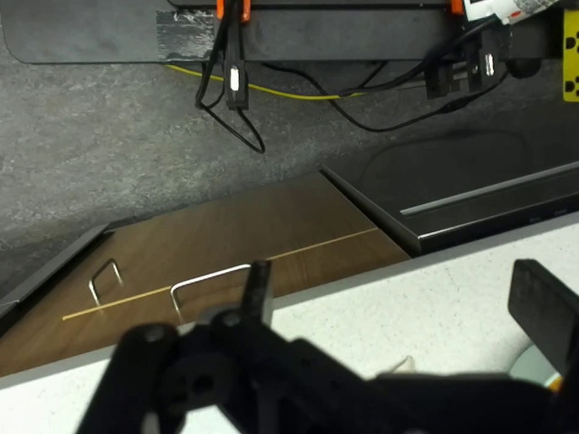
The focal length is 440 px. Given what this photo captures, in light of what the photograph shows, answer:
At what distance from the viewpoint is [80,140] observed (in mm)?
1212

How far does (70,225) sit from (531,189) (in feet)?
3.88

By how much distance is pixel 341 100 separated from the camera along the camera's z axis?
1252 mm

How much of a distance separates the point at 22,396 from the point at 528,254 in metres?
0.51

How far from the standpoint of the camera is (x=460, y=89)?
44.8 centimetres

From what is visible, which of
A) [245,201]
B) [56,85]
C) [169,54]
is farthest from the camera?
[56,85]

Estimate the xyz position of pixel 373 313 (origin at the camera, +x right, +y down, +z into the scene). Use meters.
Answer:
(0.083, 0.096, 0.435)

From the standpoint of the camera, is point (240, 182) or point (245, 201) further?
point (240, 182)

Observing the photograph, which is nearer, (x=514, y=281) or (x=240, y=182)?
(x=514, y=281)

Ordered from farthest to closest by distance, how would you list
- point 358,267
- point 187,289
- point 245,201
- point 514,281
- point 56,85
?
point 56,85, point 245,201, point 187,289, point 358,267, point 514,281

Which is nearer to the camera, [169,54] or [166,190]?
[169,54]

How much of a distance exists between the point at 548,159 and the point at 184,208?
2.812ft

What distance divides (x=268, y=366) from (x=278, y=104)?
3.920 feet

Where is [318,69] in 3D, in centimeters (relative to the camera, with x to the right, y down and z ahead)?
(8.1, -40.5, 121.2)

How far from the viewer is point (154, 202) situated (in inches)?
50.61

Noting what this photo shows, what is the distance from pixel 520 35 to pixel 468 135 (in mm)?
641

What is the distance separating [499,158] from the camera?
75.0 cm

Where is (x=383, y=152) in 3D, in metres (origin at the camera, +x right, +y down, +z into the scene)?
(0.236, -0.163, 1.103)

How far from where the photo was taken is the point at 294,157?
4.192ft

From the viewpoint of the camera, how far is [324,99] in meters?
1.22

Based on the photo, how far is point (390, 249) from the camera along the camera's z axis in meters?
0.53

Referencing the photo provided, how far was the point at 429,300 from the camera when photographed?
0.44 meters

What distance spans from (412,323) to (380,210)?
22.9cm
